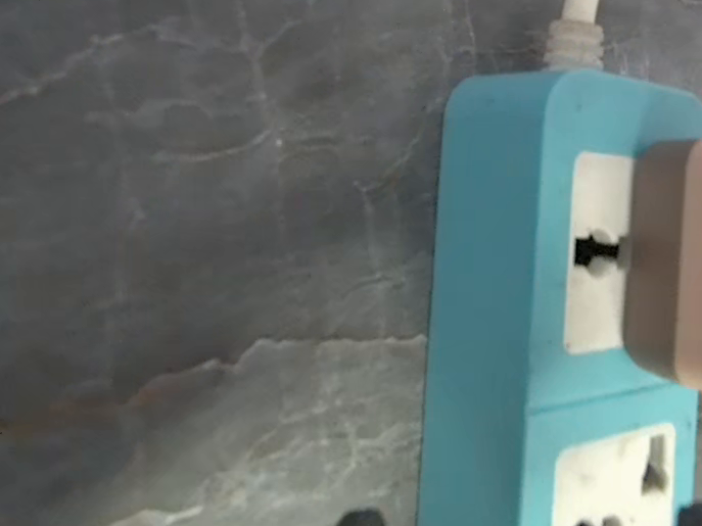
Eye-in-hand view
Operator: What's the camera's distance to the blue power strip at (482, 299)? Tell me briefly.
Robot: I'd say 5.0 inches.
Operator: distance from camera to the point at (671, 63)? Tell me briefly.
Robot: 6.6 inches from the camera.
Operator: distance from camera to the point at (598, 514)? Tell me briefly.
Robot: Somewhere near 5.0 inches.
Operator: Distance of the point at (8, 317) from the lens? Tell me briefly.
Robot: Its depth is about 4.4 inches.
